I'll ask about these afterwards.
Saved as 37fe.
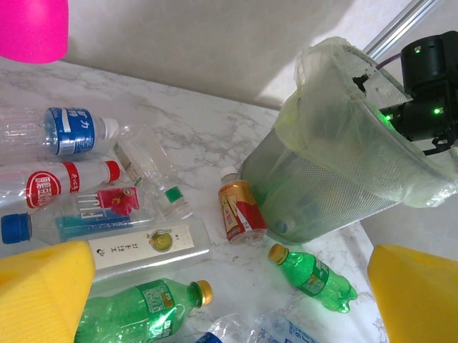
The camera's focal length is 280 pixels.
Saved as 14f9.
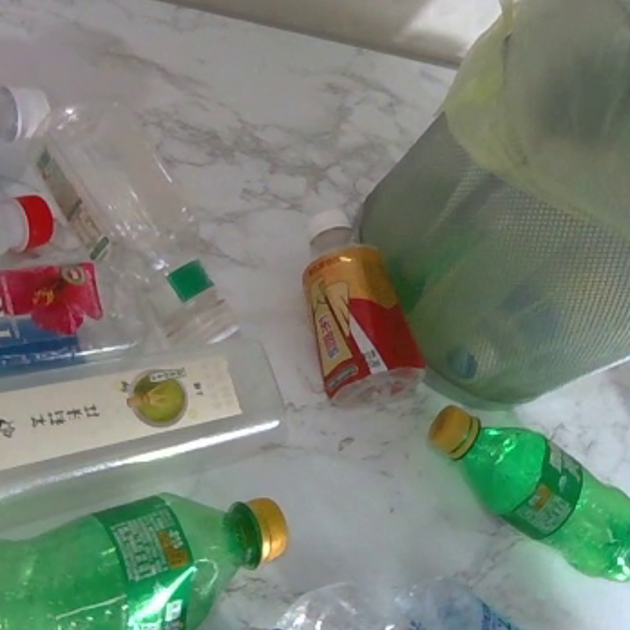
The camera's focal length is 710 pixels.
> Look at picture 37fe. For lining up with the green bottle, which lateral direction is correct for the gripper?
right
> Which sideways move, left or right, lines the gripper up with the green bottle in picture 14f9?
right
